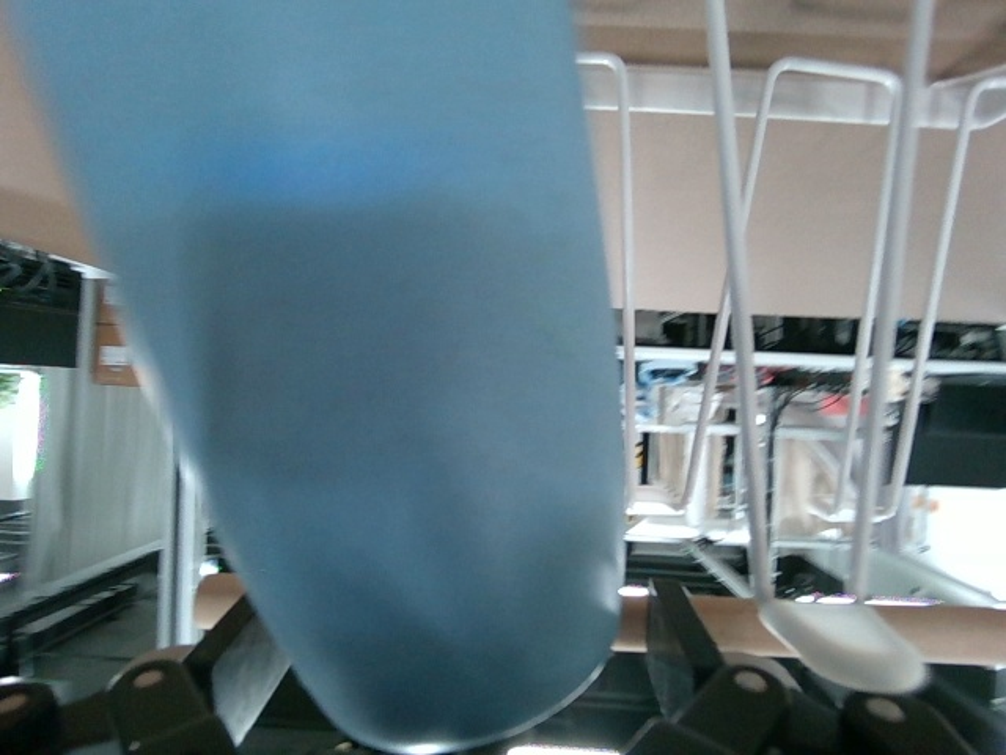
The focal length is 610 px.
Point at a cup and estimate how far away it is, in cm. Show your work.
Location: (378, 379)
Edges: (155, 386), (612, 320)
Size in pixels = √((612 - 155)² + (386 - 320)²) = 462 px
Actual size ≈ 8.1 cm
Depth = focal length · actual size / size in pixels = 610 · 8.1 / 462 = 10.7 cm
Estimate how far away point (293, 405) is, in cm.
10.4
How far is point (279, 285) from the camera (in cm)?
9.8
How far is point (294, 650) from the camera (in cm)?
12.1
